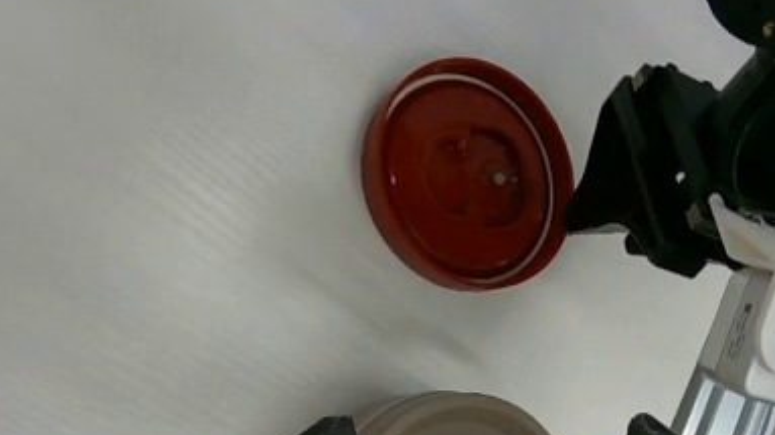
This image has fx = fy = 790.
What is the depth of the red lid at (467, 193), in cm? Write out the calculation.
True size ≈ 11.7 cm
Endpoints: (467, 59), (467, 288)
Size in the image = 288 − 59 = 229 px
Distance from the camera = focal length × true size ÷ size in the image = 790 × 11.7 ÷ 229 = 40.4 cm
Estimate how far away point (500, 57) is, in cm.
42.7
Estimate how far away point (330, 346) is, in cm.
36.2
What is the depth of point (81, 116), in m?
0.312
